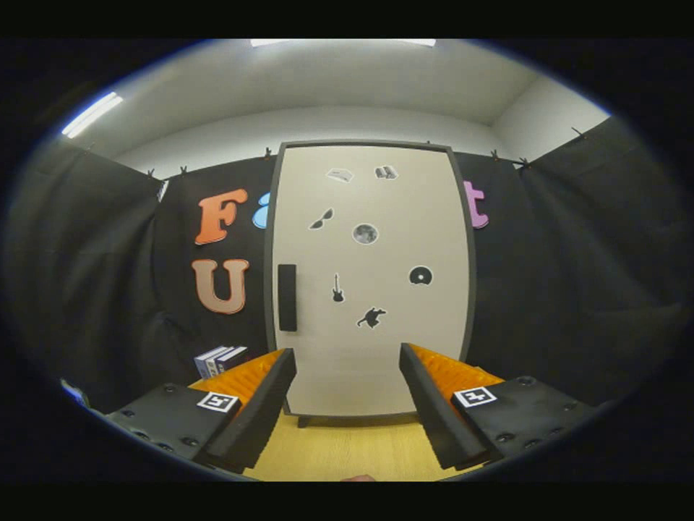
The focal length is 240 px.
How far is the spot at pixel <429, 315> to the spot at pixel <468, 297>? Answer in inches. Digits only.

3.5

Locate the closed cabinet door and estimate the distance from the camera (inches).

<372, 278>, 16.7 inches

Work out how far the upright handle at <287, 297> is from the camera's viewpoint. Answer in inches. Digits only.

15.9

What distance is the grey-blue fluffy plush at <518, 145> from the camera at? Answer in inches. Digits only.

not in the image

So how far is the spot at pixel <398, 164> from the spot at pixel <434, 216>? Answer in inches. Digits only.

6.1

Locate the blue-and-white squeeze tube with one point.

blue-and-white squeeze tube not found

